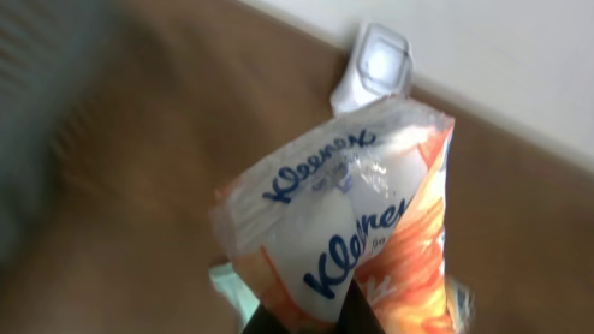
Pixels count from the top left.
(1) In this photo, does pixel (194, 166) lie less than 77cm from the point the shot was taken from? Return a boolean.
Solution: true
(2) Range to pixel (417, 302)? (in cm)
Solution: around 10.8cm
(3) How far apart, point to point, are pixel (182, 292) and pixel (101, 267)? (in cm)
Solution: around 8.2cm
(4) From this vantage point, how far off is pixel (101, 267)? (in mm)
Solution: around 383mm
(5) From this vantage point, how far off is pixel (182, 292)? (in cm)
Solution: around 40.5cm
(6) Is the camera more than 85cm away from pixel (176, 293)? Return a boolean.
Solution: false
